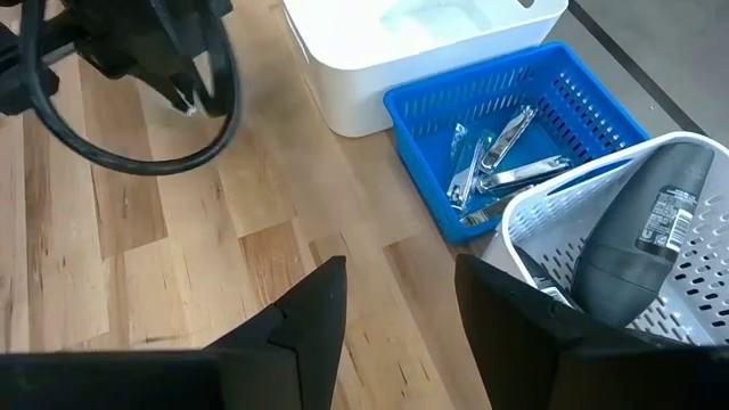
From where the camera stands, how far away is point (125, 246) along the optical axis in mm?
250

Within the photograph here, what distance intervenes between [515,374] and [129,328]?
9.46 inches

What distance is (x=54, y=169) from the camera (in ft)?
0.897

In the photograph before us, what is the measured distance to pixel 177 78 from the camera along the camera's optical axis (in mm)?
264

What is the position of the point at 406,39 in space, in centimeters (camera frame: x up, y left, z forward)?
(15.7, -3.2, 34.9)

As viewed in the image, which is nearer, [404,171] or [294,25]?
[294,25]

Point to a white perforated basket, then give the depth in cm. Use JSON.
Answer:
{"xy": [705, 284], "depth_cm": 23.2}

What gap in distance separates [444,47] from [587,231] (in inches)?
6.36

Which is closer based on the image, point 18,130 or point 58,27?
point 58,27

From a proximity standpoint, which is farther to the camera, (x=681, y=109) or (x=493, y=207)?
(x=681, y=109)

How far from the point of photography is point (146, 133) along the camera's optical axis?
292mm

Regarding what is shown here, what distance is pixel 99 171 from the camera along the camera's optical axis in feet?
0.901

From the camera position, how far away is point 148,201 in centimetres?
26.6

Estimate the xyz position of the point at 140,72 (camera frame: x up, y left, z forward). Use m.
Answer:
(0.088, 0.154, 0.242)

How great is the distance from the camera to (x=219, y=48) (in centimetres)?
20.8

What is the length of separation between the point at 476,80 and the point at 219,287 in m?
0.230

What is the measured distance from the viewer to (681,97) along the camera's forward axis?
151.5cm

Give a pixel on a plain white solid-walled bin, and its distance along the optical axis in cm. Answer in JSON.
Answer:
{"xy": [376, 68], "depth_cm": 23.2}

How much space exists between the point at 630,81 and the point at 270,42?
5.677 ft
